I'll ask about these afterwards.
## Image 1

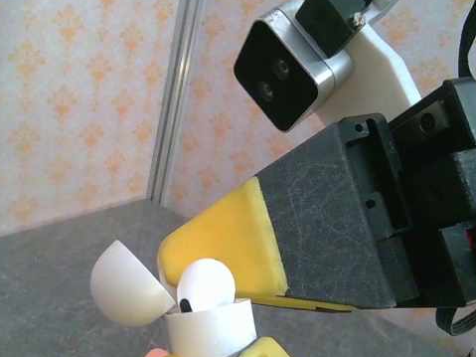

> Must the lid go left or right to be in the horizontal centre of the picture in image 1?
right
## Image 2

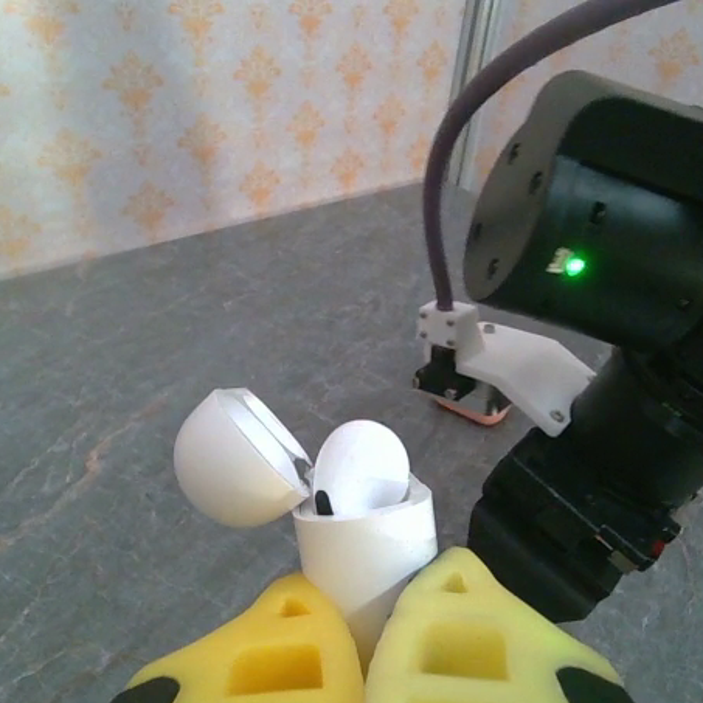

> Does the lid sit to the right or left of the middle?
left
